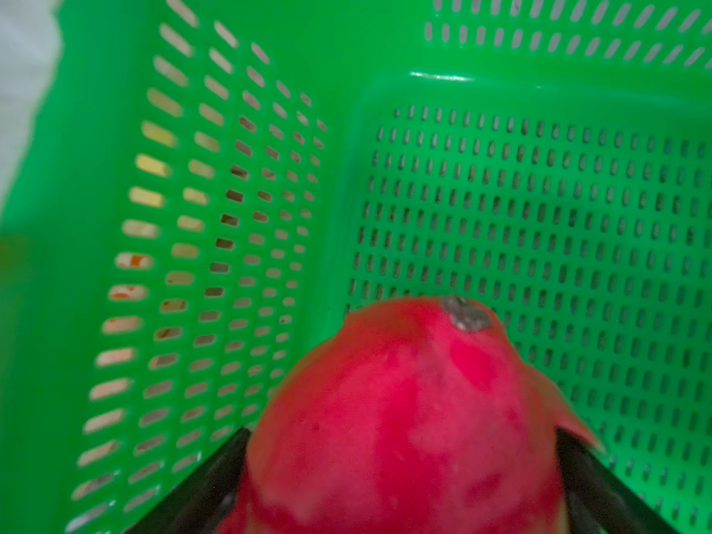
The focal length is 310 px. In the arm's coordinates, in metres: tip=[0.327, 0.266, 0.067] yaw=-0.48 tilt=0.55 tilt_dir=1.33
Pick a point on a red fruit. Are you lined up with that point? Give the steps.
Red fruit: at (402, 447)
Spot straight below the gripper: (397, 442)
Offset right in the image ~ 0.005 m
Offset up in the image ~ 0.012 m
Image right, in the arm's axes = (cos(yaw), sin(yaw)) = (cos(-0.48), sin(-0.48)) = (0.887, -0.462)
Image up, in the arm's axes = (-sin(yaw), cos(yaw)) = (0.462, 0.887)
Move = offset right * image right + offset up * image up = 0.005 * (0.887, -0.462) + 0.012 * (0.462, 0.887) = (0.010, 0.008) m
Goal = tip + move = (0.327, 0.266) + (0.010, 0.008) = (0.337, 0.274) m
Length of the move = sqrt(0.010**2 + 0.008**2) = 0.013 m
Lined up (within 0.02 m)? 0.013 < 0.02, so yes
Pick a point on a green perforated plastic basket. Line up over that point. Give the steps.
Green perforated plastic basket: at (575, 161)
Spot straight below the gripper: (397, 442)
Offset right in the image ~ 0.074 m
Offset up in the image ~ 0.097 m
Image right, in the arm's axes = (cos(yaw), sin(yaw)) = (cos(-0.48), sin(-0.48)) = (0.887, -0.462)
Image up, in the arm's axes = (-sin(yaw), cos(yaw)) = (0.462, 0.887)
Move = offset right * image right + offset up * image up = 0.074 * (0.887, -0.462) + 0.097 * (0.462, 0.887) = (0.110, 0.052) m
Goal = tip + move = (0.327, 0.266) + (0.110, 0.052) = (0.437, 0.318) m
Length of the move = sqrt(0.110**2 + 0.052**2) = 0.122 m
Already lined up (within 0.02 m)? 0.122 >= 0.02, so no
